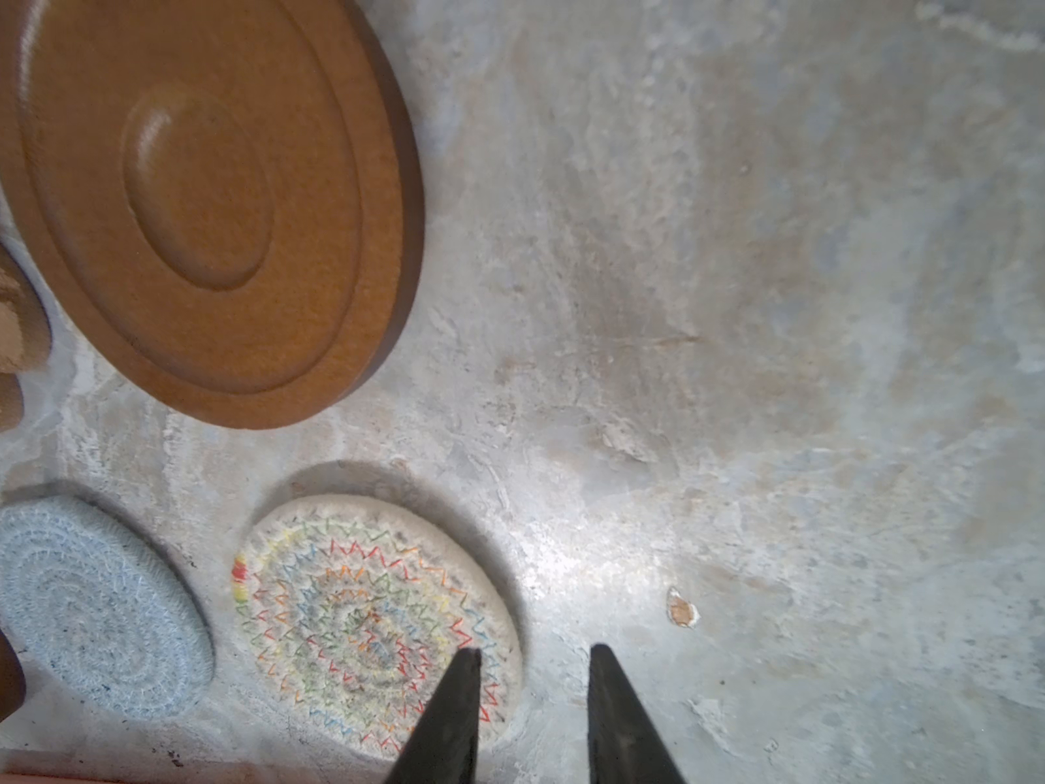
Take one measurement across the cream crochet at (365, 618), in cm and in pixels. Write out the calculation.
True span: about 10.2 cm
Edge pixels: (248, 535), (509, 721)
Span in the image = sqrt((509 - 248)^2 + (721 - 535)^2) = 320 px
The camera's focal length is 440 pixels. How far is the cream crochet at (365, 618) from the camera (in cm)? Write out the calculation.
Depth = focal length * true span / span in the image = 440 * 10.2 / 320 = 14.0 cm
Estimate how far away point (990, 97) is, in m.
0.077
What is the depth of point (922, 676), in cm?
11.7
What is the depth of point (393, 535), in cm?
12.7
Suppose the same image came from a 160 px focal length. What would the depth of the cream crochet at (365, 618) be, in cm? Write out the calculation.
Depth = focal length * true span / span in the image = 160 * 10.2 / 320 = 5.1 cm
